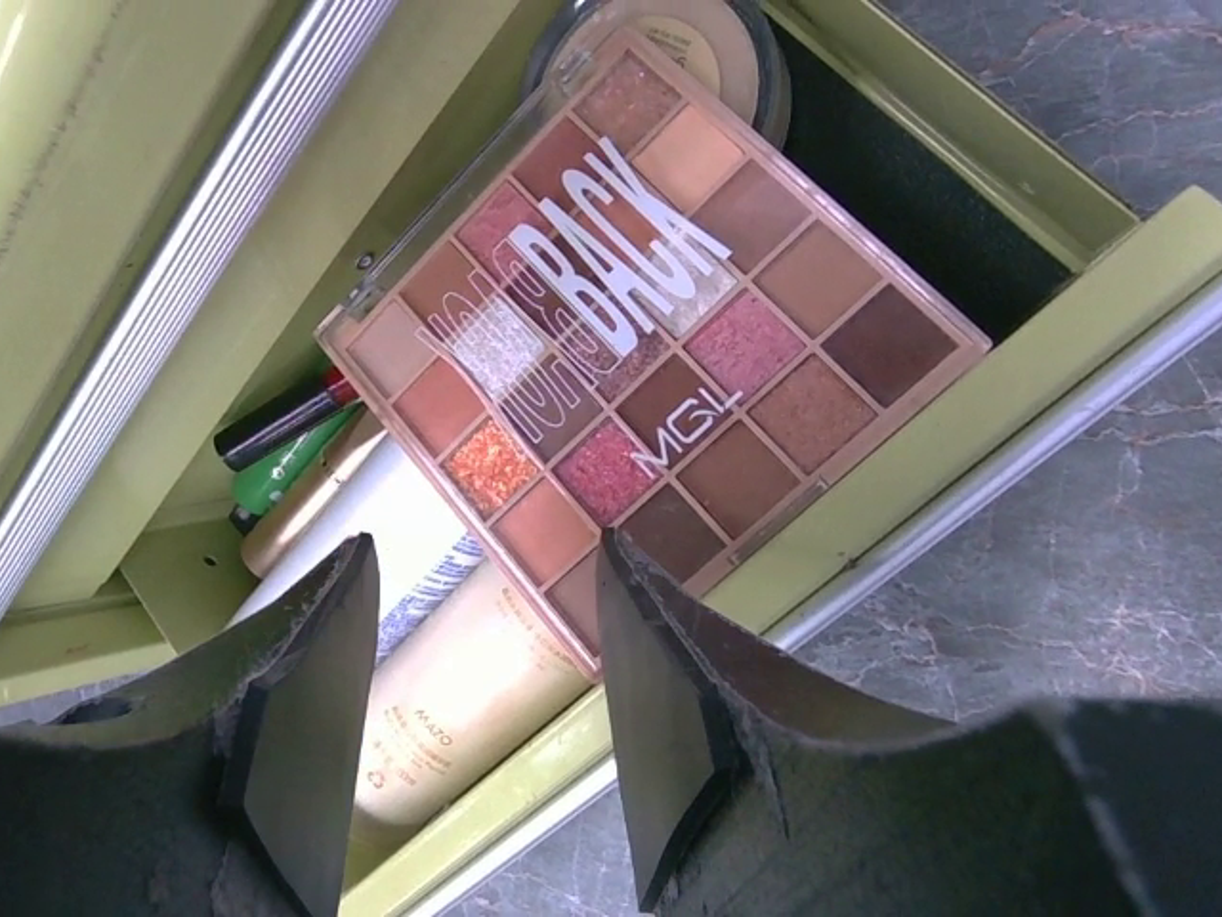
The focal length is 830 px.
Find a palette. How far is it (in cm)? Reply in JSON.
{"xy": [652, 342], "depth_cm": 17.3}
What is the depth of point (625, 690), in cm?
11.4
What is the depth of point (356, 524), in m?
0.224
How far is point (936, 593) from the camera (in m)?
0.199
